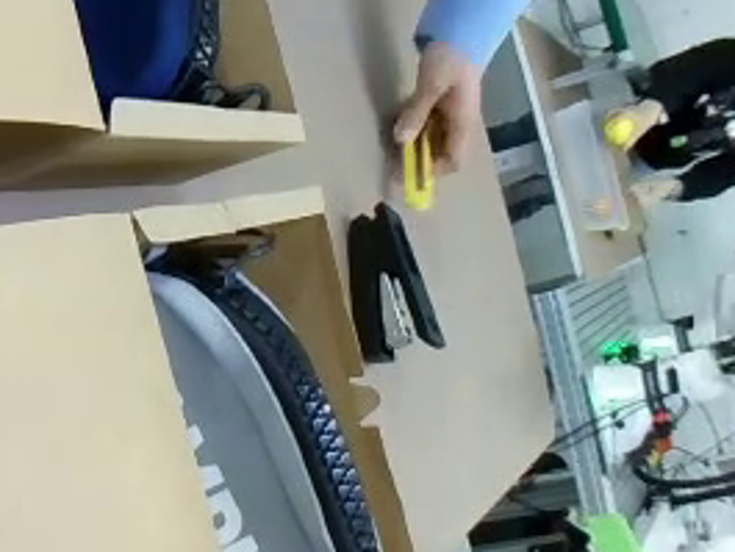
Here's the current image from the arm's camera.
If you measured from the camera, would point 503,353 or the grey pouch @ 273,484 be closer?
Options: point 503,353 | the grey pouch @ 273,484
the grey pouch @ 273,484
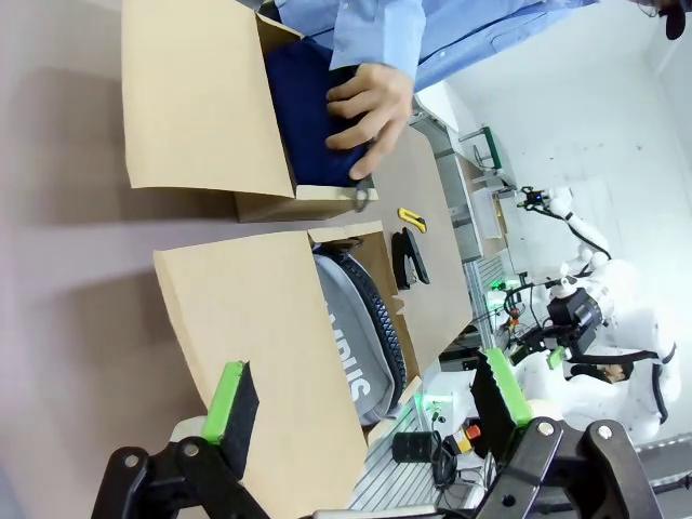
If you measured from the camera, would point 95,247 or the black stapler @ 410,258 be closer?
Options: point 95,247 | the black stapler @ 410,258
point 95,247
